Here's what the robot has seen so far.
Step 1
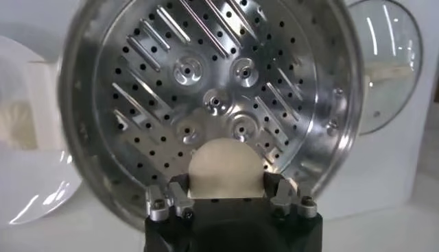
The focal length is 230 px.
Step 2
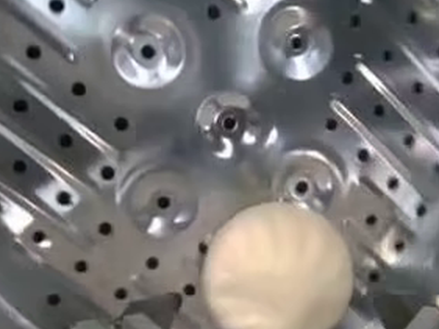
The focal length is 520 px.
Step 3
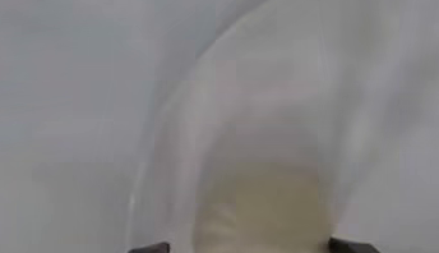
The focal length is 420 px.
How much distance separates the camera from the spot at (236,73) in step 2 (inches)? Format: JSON {"estimate_in": 10.1}
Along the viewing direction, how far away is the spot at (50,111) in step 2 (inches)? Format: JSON {"estimate_in": 9.7}
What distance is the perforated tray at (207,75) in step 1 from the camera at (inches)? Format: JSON {"estimate_in": 10.8}
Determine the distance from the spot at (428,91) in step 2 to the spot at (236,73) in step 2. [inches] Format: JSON {"estimate_in": 4.0}
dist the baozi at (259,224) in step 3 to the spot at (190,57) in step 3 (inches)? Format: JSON {"estimate_in": 4.3}
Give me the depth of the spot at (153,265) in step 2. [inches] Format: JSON {"estimate_in": 10.6}
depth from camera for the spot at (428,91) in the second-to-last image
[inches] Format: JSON {"estimate_in": 10.5}
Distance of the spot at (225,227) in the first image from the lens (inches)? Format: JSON {"estimate_in": 5.6}
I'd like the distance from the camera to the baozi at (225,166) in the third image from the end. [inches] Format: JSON {"estimate_in": 9.0}
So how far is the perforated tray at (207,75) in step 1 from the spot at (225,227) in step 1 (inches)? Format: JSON {"estimate_in": 7.3}
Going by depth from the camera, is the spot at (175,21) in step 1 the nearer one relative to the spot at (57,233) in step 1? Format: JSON {"estimate": true}
